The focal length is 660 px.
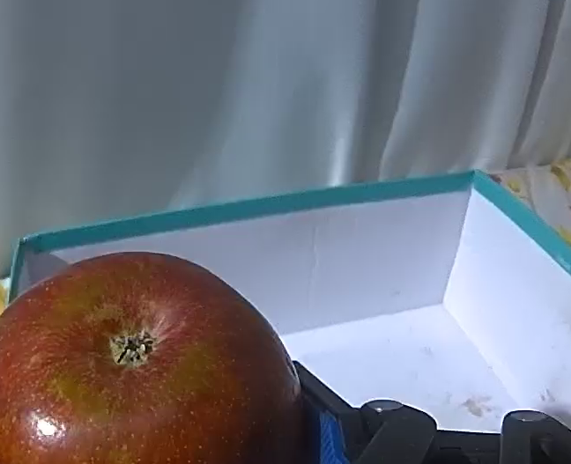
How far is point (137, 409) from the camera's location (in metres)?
0.094

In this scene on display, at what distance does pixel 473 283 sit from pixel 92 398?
1.234 feet

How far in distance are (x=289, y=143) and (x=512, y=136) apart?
0.237 m

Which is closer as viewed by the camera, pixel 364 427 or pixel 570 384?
pixel 364 427

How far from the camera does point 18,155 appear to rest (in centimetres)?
40.6

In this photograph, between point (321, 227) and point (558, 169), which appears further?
point (558, 169)

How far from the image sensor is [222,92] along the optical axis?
1.538 ft

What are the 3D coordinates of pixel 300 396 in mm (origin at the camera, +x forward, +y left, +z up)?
(118, -4, -30)

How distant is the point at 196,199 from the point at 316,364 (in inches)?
6.73

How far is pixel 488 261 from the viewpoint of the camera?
0.415m

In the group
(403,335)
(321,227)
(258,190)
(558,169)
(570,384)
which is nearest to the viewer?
(570,384)

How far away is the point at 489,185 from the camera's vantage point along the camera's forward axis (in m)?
0.401

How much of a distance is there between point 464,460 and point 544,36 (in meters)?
0.540

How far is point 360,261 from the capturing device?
42.1 centimetres

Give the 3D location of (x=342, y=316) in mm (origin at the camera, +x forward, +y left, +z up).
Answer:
(444, -39, -56)

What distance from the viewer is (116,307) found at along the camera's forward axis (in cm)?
10.5

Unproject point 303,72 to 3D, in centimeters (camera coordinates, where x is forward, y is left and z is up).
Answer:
(48.0, -1.6, 11.7)

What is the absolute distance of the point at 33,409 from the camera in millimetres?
94

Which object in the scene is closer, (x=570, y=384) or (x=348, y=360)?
(x=570, y=384)

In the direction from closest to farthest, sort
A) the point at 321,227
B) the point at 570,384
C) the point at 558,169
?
the point at 570,384, the point at 321,227, the point at 558,169

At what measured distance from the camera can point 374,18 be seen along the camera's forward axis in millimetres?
470

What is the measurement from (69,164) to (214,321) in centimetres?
35.9

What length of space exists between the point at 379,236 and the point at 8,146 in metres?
0.245
